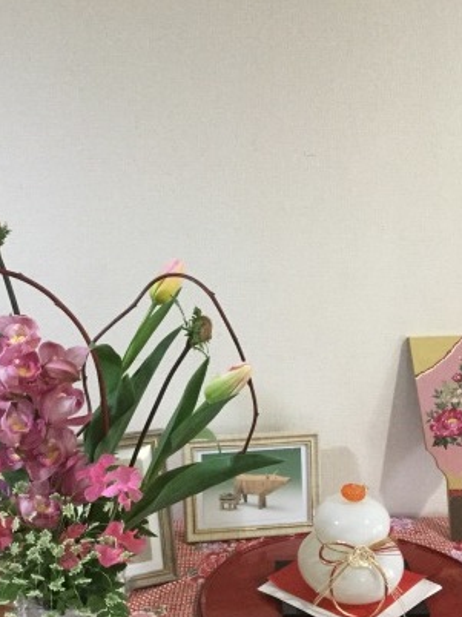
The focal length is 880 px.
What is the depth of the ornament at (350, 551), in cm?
98.4
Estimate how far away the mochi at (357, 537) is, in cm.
98.4
